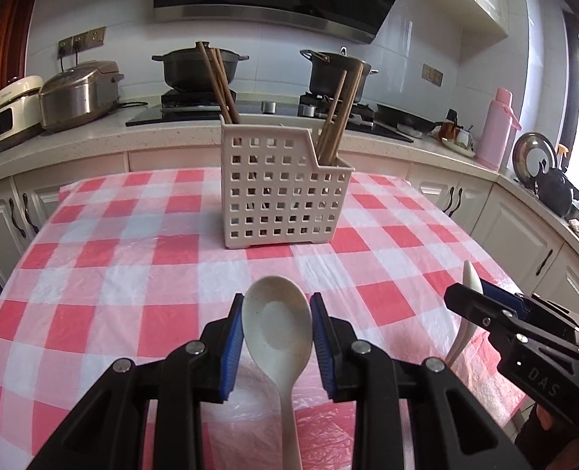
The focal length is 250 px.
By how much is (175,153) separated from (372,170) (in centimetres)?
47.9

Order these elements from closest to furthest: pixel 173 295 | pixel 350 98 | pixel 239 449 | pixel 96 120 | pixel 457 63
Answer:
pixel 239 449 < pixel 173 295 < pixel 350 98 < pixel 96 120 < pixel 457 63

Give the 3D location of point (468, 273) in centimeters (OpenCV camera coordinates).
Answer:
(13.0, 2.7, 14.5)

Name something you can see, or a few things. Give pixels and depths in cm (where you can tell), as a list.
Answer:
- table (90, 281): 20.9 cm
- pink flask (497, 128)
- kitchen counter (58, 145)
- rice cooker (78, 96)
- cream spoon (278, 330): 11.5 cm
- white perforated basket (280, 201): 27.1 cm

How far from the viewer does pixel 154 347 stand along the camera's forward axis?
0.17 m

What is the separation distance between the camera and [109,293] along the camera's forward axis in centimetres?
20.5

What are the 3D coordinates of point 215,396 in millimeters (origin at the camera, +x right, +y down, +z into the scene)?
(-22, 49, 61)

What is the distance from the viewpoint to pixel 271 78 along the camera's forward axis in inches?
35.85

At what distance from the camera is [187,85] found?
564 millimetres

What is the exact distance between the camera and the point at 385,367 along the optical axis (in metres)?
0.07

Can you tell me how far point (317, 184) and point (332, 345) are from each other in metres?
0.21

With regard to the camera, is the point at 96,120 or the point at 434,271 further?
the point at 96,120

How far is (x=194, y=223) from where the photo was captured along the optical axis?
32.7 centimetres

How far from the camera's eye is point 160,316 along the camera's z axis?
0.653 feet

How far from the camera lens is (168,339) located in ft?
0.60

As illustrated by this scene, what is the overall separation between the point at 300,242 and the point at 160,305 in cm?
18.8

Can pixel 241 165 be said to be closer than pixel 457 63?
Yes

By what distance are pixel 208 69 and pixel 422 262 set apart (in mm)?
389
